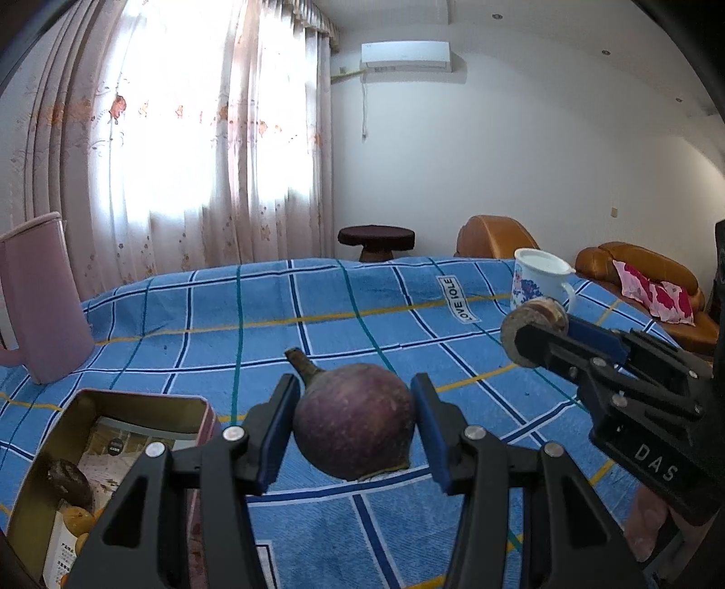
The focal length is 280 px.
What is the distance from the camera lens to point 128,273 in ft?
2.55

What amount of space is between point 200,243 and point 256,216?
1.499 feet

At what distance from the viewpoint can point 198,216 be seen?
112.4 centimetres

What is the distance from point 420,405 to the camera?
0.10 metres

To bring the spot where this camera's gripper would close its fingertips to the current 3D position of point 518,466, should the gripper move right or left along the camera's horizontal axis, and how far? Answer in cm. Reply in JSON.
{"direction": "right", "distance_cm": 4.9}

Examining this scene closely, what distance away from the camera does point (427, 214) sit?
7.655 feet

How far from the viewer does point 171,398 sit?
0.528 feet

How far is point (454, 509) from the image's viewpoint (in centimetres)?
13.6

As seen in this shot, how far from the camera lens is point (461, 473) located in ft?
0.21

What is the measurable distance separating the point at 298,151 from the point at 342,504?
7.208 feet

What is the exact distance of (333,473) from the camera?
88mm

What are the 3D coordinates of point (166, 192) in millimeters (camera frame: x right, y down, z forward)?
(-807, -505, 915)

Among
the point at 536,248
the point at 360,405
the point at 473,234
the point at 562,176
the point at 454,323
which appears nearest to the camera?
the point at 360,405

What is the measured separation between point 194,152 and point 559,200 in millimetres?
2807

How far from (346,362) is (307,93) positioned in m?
2.29

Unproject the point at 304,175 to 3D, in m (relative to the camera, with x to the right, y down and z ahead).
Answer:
(-0.387, -1.052, 1.957)

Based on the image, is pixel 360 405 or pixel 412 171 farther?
pixel 412 171

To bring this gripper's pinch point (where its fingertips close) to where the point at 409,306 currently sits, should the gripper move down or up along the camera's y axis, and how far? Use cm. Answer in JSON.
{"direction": "up", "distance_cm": 4.0}

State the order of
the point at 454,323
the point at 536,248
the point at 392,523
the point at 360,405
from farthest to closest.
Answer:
1. the point at 536,248
2. the point at 454,323
3. the point at 392,523
4. the point at 360,405

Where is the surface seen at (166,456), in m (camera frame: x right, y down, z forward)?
(-0.056, 0.044, 0.060)

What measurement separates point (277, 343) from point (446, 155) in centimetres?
242.2

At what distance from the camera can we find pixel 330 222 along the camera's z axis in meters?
2.40

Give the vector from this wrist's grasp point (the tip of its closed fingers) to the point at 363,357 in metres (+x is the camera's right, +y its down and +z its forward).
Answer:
(0.010, 0.017, 0.165)

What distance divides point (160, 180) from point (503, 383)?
130.3 centimetres

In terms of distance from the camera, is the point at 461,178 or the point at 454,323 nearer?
the point at 454,323

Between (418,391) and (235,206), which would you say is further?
(235,206)

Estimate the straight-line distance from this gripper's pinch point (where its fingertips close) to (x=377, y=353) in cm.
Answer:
17.4
